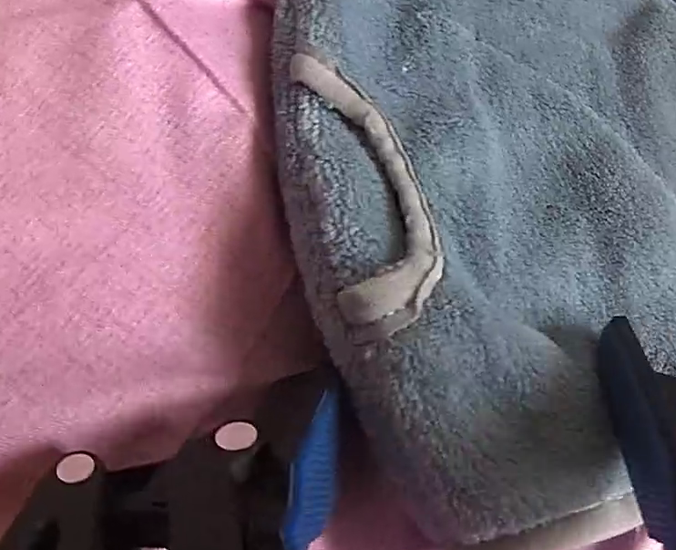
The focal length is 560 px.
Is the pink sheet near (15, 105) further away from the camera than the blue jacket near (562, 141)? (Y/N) N
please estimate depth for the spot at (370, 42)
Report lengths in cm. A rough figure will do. 13 centimeters
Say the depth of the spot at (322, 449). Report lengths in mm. 90 millimeters
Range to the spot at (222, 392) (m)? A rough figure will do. 0.10 meters
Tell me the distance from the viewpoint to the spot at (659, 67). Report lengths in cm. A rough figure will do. 16 centimeters
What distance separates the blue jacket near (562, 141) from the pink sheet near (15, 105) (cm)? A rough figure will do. 14 centimeters
